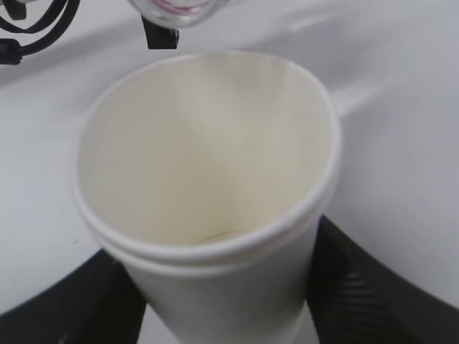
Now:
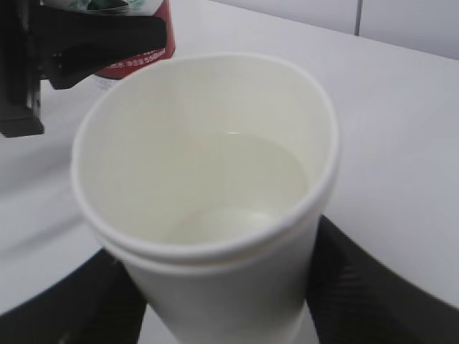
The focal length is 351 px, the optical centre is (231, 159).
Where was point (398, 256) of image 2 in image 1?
out of view
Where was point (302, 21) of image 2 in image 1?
out of view
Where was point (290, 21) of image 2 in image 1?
out of view
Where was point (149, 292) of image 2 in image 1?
on the gripper
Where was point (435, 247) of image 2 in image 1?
out of view
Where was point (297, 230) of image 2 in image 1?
on the gripper
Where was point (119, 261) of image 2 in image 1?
on the gripper
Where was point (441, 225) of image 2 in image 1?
out of view
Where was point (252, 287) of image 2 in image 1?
on the gripper
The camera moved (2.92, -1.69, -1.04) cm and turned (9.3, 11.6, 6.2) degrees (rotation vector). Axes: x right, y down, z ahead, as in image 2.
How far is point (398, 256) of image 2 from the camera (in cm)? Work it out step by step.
Match in image 1: out of view, so can't triangulate
Estimated depth ≈ 18.1 cm
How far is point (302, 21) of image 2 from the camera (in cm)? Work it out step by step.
Match in image 1: out of view, so can't triangulate
Estimated depth ≈ 52.4 cm
